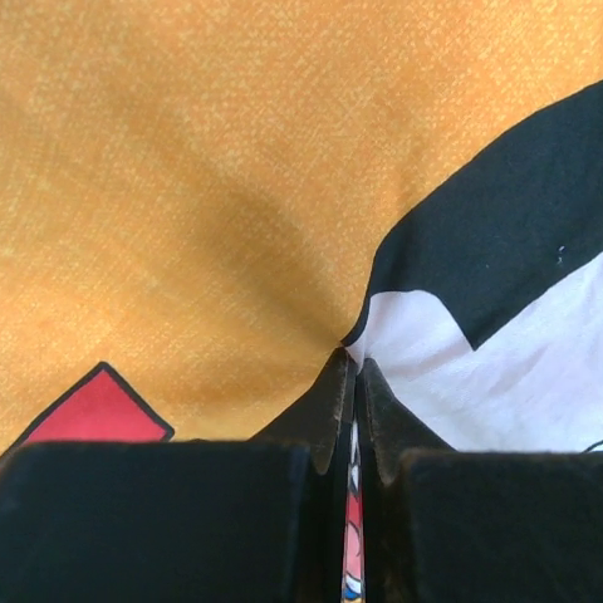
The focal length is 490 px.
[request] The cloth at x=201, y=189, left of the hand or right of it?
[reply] left
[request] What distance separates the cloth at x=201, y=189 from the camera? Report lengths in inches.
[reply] around 4.7 inches
